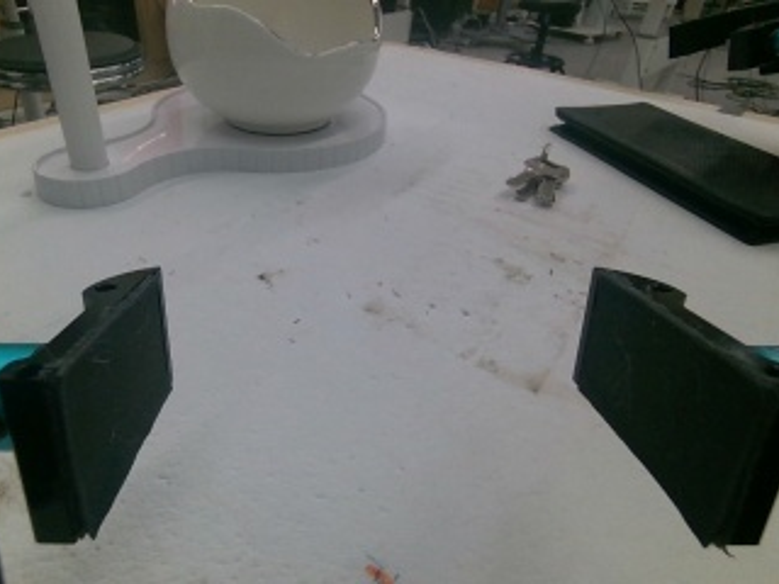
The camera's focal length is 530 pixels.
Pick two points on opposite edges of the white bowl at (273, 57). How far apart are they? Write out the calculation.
Actual size ≈ 12.0 cm
Edge pixels: (176, 66), (373, 66)
Apparent size = 373 - 176 = 197 px
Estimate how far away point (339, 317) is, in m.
0.216
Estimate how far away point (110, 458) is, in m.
0.080
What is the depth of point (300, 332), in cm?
20.7
